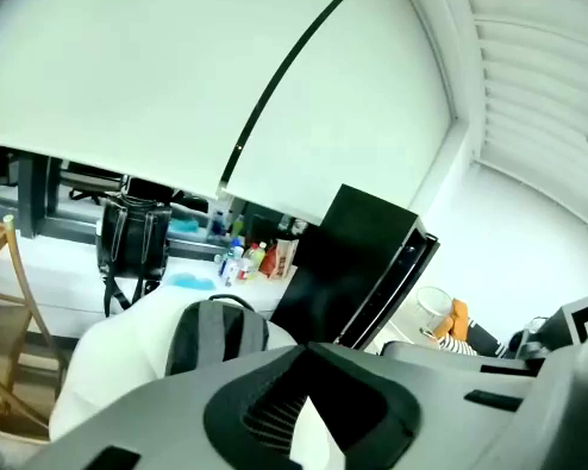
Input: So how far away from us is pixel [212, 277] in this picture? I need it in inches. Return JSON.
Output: {"estimate_in": 31.9}
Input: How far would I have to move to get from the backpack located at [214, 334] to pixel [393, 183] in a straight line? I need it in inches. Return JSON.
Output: {"estimate_in": 61.4}
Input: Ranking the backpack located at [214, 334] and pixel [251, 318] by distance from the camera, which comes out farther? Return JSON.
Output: {"estimate": "pixel [251, 318]"}
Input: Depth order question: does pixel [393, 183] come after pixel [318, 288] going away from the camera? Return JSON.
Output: {"estimate": true}
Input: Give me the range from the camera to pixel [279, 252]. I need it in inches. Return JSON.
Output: {"estimate_in": 39.6}
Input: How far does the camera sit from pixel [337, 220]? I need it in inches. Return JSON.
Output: {"estimate_in": 28.2}
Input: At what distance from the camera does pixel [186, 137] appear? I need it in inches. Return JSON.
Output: {"estimate_in": 22.4}
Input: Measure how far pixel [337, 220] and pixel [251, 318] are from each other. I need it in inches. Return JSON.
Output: {"estimate_in": 19.1}
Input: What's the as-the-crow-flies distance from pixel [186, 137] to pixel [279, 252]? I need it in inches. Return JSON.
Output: {"estimate_in": 27.5}
